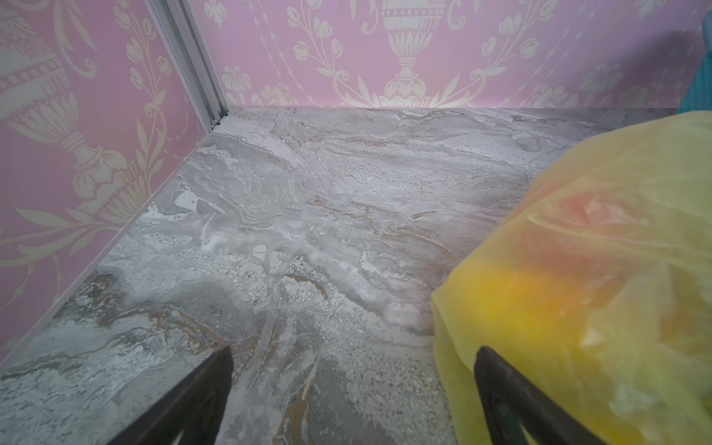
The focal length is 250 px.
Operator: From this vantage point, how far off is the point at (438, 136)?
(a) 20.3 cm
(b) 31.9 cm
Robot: b
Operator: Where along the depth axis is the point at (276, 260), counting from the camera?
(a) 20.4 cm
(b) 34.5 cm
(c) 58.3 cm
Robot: a
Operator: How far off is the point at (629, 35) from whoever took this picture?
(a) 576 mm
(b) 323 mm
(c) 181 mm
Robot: b
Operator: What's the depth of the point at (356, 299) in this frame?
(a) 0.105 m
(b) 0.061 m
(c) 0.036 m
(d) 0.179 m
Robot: d
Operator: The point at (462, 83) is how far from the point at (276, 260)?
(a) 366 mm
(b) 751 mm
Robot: a
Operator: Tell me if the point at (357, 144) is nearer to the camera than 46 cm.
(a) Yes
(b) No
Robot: a
